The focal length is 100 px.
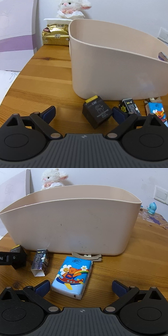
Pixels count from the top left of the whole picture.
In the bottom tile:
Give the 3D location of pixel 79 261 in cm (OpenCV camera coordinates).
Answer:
(-0.7, 1.7, 16.5)

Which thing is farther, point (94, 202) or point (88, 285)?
point (88, 285)

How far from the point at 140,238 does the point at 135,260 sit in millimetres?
94

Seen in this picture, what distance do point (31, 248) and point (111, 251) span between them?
0.578ft

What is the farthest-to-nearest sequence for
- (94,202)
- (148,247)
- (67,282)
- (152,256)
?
1. (148,247)
2. (152,256)
3. (67,282)
4. (94,202)

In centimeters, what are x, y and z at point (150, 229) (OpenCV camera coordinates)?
(24.6, -8.9, 29.1)

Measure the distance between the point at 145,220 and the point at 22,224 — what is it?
431 mm

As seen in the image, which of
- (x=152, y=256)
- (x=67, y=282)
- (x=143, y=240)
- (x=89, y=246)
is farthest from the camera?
(x=143, y=240)

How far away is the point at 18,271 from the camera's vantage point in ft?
0.590

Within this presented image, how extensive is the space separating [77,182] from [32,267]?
54.5cm

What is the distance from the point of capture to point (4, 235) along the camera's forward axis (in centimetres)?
76.0

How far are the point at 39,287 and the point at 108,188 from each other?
0.313 metres

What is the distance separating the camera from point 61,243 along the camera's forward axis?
17.4cm

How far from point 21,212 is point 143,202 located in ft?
1.977

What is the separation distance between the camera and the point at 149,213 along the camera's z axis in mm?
414

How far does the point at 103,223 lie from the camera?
0.134 meters

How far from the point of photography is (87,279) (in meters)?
0.156

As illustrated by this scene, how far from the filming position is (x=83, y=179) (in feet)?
1.467

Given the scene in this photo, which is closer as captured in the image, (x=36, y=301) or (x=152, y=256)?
(x=36, y=301)

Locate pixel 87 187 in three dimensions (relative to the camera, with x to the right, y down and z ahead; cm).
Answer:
(1.3, -20.5, 25.8)

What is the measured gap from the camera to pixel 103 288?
0.152 m

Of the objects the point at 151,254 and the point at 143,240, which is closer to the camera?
the point at 151,254

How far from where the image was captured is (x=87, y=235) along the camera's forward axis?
15.4 centimetres
